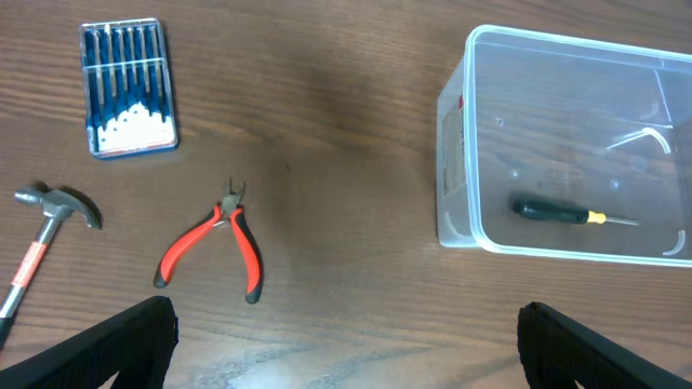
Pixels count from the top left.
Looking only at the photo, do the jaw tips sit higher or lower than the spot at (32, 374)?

higher

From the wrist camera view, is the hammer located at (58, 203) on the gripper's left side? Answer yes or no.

yes

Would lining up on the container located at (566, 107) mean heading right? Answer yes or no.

yes

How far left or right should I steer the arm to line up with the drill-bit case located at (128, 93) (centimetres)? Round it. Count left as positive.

21

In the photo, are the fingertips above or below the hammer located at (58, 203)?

below

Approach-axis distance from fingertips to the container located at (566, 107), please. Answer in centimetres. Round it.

32

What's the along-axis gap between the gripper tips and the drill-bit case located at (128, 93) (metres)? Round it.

0.26

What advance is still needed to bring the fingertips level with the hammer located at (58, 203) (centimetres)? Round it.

18

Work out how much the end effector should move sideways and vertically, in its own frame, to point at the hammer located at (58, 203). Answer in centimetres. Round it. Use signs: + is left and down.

24, 6

